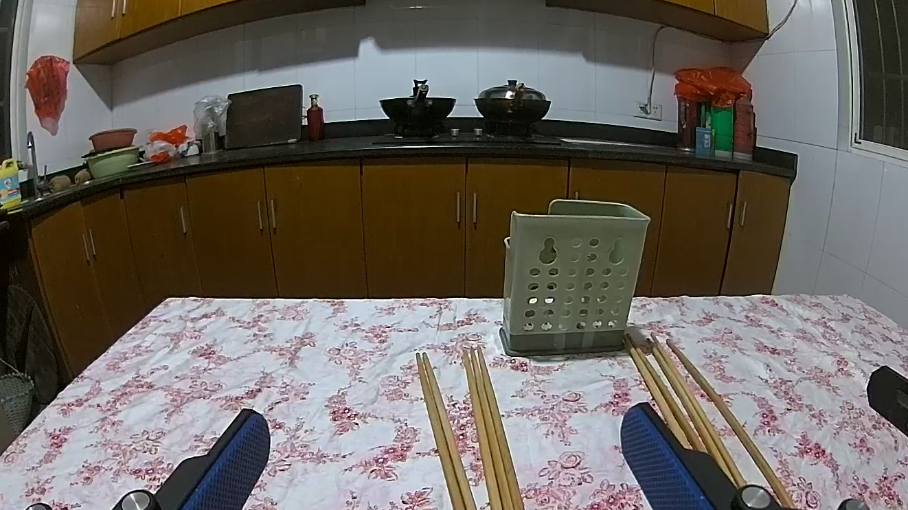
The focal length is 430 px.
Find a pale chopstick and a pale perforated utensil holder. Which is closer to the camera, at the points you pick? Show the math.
Pale chopstick: pixel (723, 408), depth ≈ 31.6 cm
Pale perforated utensil holder: pixel (571, 259), depth ≈ 38.1 cm
Compare the depths: 31.6 < 38.1
Closer: pale chopstick
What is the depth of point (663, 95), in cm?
188.1
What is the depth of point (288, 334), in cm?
45.5
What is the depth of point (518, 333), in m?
0.413
